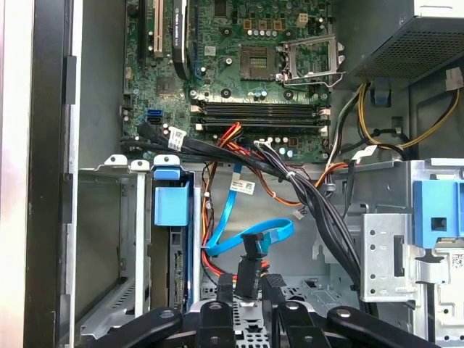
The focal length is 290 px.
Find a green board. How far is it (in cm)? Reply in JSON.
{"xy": [251, 27], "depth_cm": 35.0}
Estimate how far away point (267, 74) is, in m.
0.35
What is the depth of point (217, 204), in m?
0.35
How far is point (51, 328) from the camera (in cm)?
17.5
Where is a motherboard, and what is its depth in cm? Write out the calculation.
Pixel: (213, 64)
Endpoints: (125, 72), (329, 81)
Apparent size = √((329 - 125)² + (81 - 72)²) = 204 px
Physical size ≈ 24.0 cm
Depth = focal length · physical size / apparent size = 290 · 24.0 / 204 = 34.1 cm
